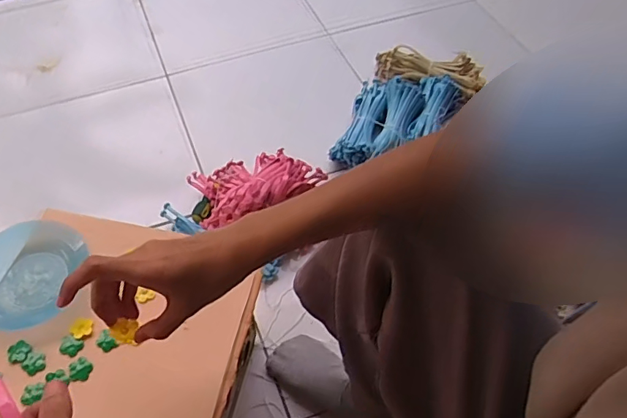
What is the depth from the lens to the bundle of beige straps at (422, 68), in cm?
100.9
